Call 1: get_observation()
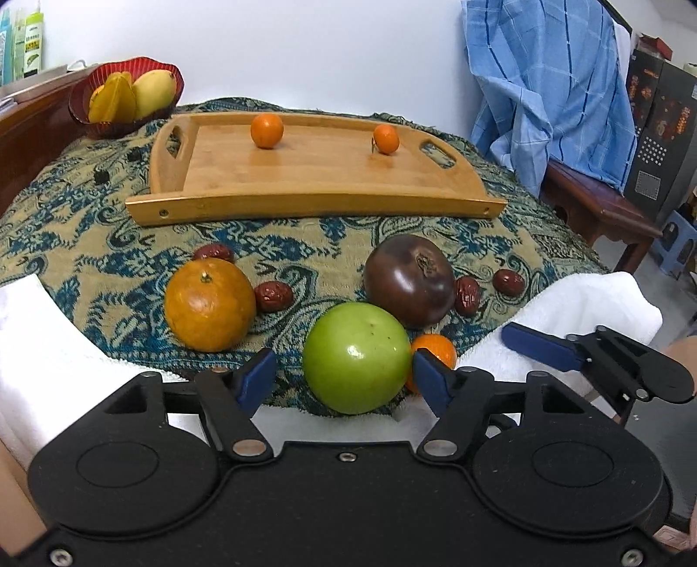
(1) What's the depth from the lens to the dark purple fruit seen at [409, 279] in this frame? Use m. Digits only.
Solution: 0.201
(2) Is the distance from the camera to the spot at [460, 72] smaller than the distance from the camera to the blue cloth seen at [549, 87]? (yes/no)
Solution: No
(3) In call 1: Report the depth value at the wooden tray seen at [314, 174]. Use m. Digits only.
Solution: 0.328
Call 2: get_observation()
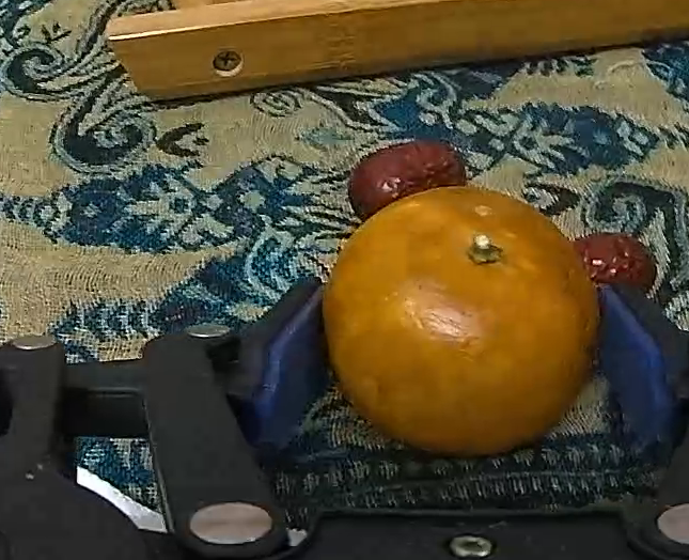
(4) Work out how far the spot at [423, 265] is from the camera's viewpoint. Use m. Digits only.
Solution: 0.137
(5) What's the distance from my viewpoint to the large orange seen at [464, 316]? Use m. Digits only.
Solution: 0.132
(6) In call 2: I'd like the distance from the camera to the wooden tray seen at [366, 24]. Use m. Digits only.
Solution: 0.216
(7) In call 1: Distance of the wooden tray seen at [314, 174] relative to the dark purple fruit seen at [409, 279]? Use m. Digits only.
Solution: 0.182
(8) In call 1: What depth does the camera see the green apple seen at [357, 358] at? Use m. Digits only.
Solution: 0.136
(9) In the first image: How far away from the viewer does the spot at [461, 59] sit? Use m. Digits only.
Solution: 0.710
